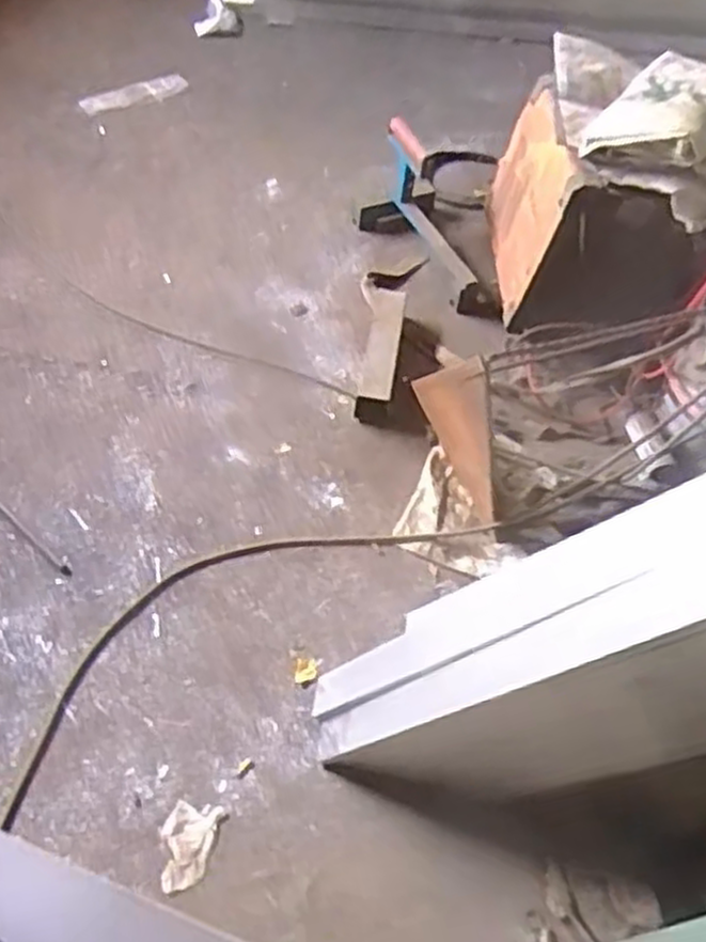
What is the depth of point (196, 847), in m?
1.411
